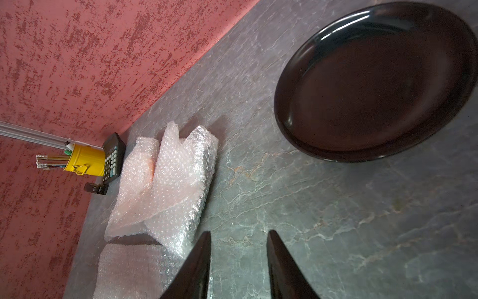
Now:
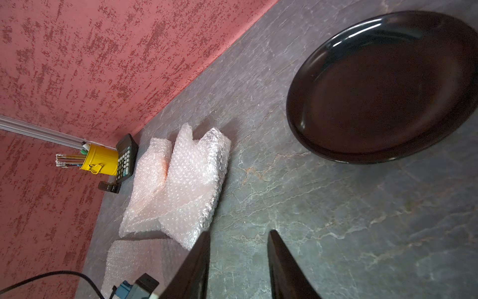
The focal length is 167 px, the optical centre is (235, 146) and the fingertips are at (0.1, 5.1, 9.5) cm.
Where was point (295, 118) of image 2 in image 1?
[283, 115]
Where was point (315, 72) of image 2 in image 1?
[302, 67]
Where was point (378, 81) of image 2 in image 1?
[366, 75]
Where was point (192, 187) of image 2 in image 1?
[178, 188]
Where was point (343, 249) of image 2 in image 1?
[331, 251]
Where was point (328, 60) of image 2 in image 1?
[315, 54]
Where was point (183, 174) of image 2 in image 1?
[169, 174]
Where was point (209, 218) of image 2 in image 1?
[196, 220]
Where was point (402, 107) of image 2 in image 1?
[391, 103]
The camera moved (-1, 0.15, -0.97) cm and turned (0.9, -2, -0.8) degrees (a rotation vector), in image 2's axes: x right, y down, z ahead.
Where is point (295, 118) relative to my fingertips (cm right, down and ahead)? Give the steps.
Same point in image 1: (283, 115)
Lens distortion: small
Without the rotation = (283, 115) rotated by (-0.9, 2, 0.8) degrees = (290, 118)
Shift in x = 290 - 295 = -5 px, too small to triangulate
Depth by eye ≈ 20.3 cm
Right of the camera ≈ 7.3 cm
Down from the camera ≈ -3.2 cm
Offset = (right, down, depth) - fingertips = (7.3, -3.2, 20.3) - (0.1, 5.1, 9.5) = (7.2, -8.3, 10.8) cm
Would the fingertips close on that exact spot? no
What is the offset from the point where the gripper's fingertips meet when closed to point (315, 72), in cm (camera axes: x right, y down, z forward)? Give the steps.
Same point in image 1: (302, 67)
Lens distortion: small
Without the rotation = (302, 67) rotated by (-0.9, 2, 0.8) degrees = (309, 70)
Shift in x = 309 - 315 = -6 px, too small to triangulate
Depth by eye ≈ 20.9 cm
Right of the camera ≈ 9.9 cm
Down from the camera ≈ -8.6 cm
Offset = (right, down, depth) - fingertips = (9.9, -8.6, 20.9) - (0.1, 5.1, 9.5) = (9.8, -13.7, 11.4) cm
Would the fingertips close on that exact spot? no
